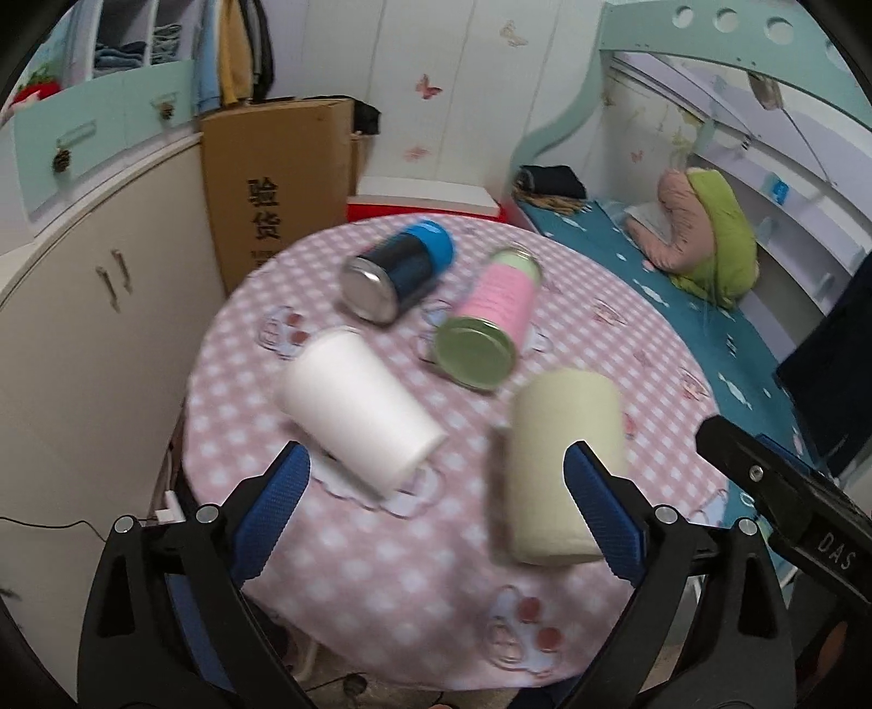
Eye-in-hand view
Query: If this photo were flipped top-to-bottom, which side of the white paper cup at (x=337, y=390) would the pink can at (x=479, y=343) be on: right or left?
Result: right
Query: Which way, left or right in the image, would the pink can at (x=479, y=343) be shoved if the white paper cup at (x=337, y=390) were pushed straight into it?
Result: right
